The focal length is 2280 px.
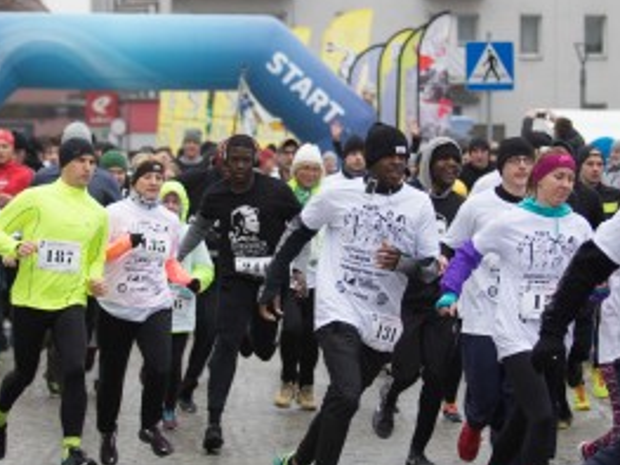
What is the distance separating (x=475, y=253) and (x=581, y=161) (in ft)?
24.2

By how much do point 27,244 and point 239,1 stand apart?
63558mm

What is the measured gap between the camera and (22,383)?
42.2ft

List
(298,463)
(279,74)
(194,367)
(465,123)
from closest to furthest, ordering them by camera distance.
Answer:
(298,463) < (194,367) < (279,74) < (465,123)

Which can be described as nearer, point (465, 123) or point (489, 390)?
point (489, 390)

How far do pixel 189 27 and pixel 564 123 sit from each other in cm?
1234

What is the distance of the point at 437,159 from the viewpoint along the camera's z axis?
46.9 feet

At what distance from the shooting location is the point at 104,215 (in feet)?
43.1

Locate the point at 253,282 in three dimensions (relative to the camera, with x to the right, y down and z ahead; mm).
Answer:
(-379, 332, 15293)

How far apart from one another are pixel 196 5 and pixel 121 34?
4306 cm

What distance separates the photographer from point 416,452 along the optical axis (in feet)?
43.4

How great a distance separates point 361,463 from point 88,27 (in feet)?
65.8

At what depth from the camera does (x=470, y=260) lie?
1178 centimetres

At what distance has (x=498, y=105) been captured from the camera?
74967 mm

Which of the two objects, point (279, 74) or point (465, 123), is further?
point (465, 123)

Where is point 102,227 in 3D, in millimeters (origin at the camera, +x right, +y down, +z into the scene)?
(-1187, -27, 13038)

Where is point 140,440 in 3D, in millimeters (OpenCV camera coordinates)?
(-1097, 1340, 14741)

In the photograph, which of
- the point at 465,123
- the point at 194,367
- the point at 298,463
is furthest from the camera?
the point at 465,123

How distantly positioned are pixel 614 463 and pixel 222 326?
647 centimetres

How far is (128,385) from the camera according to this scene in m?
19.0

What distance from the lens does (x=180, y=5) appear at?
76.2 metres

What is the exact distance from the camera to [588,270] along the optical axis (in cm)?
893
